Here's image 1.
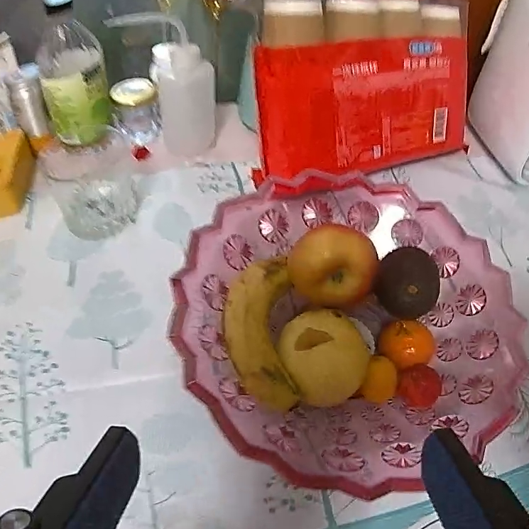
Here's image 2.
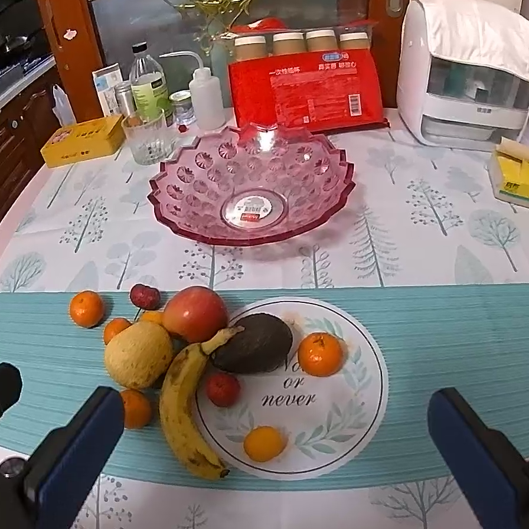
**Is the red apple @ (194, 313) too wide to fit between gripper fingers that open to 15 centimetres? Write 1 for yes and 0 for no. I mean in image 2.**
0

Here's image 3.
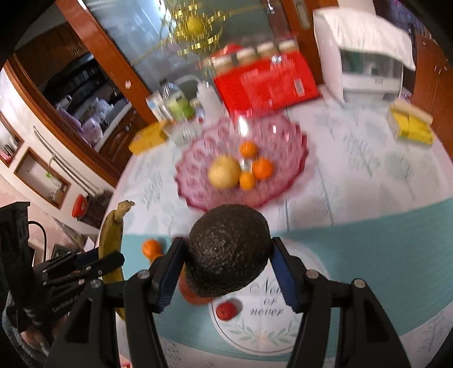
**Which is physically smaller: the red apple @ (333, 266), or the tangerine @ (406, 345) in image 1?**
the tangerine

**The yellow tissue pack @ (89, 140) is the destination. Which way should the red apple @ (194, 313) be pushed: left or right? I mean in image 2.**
left

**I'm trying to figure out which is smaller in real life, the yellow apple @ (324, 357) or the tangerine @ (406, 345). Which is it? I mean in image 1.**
the tangerine

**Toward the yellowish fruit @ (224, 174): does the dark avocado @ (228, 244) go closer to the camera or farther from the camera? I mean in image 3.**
farther

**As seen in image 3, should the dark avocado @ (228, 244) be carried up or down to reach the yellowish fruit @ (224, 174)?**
up

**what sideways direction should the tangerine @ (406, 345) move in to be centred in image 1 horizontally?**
left

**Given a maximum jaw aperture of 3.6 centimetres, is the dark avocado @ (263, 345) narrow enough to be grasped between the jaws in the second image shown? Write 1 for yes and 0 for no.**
0

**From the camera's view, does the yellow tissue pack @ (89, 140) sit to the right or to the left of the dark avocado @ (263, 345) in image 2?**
left

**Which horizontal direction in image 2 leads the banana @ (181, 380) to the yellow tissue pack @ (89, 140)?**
left

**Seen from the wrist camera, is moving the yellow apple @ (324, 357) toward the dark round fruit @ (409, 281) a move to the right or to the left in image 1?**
right

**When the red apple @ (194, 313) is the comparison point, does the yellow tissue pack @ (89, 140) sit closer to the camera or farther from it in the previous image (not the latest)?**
farther

